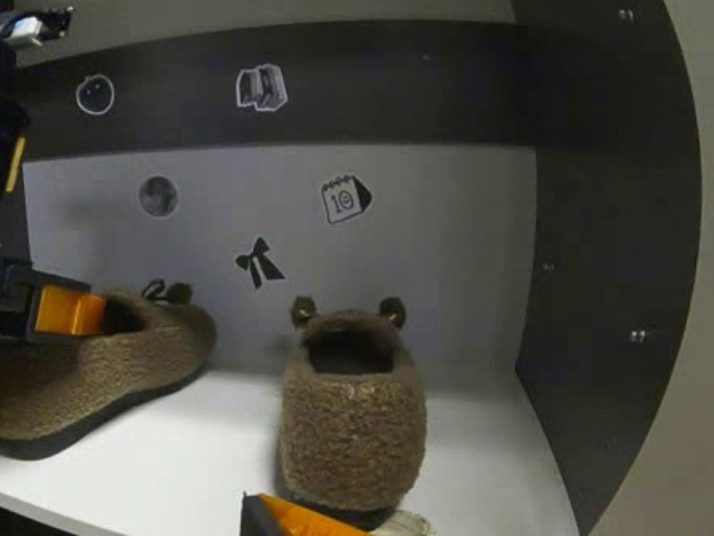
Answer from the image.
Camera distance of point (340,426), in cm?
approximately 21.0 centimetres
Is point (260,514) farther from the camera than point (432,304)?
no
Check if point (467,304) is closer to camera than point (389,483).
no
depth from camera for point (409,377)
Answer in cm.
approximately 23.6 centimetres
Estimate the distance between the camera and point (79,42). Answer in cm.
approximately 41.6 centimetres
Any idea how far point (467,304) is from point (260,514), in cm?
approximately 34.0 centimetres
